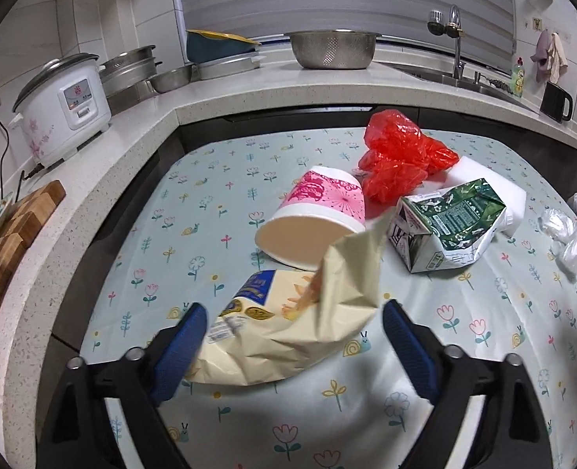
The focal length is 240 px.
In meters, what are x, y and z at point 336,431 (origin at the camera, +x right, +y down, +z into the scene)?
(0.027, 0.113, 0.103)

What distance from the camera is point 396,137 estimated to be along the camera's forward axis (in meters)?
0.188

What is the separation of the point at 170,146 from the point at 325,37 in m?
0.449

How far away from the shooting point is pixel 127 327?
0.165m

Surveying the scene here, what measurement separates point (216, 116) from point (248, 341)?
435mm

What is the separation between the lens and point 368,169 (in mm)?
217

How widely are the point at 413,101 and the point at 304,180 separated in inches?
14.72

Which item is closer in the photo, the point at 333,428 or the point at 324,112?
the point at 333,428

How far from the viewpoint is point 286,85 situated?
1.281 ft

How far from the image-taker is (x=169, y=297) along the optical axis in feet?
0.610

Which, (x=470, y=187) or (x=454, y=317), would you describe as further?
(x=470, y=187)

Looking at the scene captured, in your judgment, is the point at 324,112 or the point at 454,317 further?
the point at 324,112

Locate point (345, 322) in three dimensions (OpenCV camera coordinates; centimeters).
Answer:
(2.3, 3.6, 9.2)

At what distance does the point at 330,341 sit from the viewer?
0.287 feet

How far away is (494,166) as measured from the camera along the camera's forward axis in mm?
270

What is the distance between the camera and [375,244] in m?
0.089

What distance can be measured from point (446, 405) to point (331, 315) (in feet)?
0.188

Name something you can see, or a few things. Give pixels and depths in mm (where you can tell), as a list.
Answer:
- crumpled cream snack bag (291,325): 93 mm
- rice cooker (63,105)
- tipped pink paper cup (315,219): 154 mm
- crushed green carton (444,228): 173 mm
- white foam block (484,176)
- wooden board (13,239)
